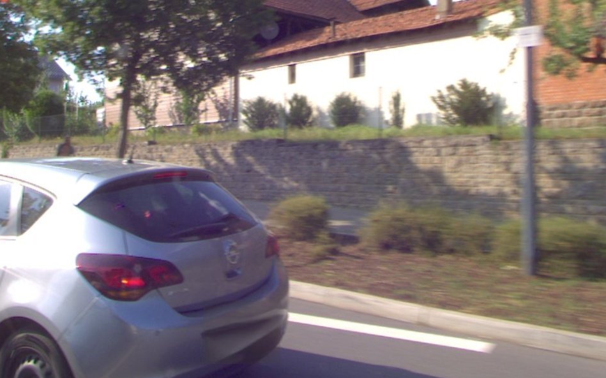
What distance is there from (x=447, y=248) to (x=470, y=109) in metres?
9.04

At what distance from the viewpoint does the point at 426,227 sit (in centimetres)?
824

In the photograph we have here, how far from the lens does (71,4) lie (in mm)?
9787

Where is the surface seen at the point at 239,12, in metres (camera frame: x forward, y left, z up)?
(10.86, 1.12, 3.00)

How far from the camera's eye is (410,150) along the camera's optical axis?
14.6 meters

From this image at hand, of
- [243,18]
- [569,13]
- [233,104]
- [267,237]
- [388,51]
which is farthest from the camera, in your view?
[233,104]

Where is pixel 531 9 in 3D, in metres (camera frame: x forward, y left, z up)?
(13.63, -4.89, 3.74)

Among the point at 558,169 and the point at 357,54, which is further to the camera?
the point at 357,54

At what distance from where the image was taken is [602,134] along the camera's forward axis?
12.3m

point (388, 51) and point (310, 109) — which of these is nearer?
point (388, 51)

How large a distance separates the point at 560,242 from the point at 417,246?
72.8 inches

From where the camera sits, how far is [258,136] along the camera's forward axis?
18.7 m

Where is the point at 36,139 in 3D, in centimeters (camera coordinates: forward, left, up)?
(2930, 1283, 227)

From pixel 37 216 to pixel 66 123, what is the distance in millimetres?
31308

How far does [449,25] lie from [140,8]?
10.9 metres

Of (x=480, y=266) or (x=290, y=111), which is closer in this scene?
(x=480, y=266)

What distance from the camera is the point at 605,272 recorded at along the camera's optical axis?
6.55m

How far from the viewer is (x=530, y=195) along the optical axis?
41.8 ft

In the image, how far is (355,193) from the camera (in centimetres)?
1572

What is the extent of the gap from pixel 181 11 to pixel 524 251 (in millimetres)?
6830

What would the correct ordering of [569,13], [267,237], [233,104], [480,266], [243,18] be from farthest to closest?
1. [233,104]
2. [569,13]
3. [243,18]
4. [480,266]
5. [267,237]

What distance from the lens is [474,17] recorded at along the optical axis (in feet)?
56.2

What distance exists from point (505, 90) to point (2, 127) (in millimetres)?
29179
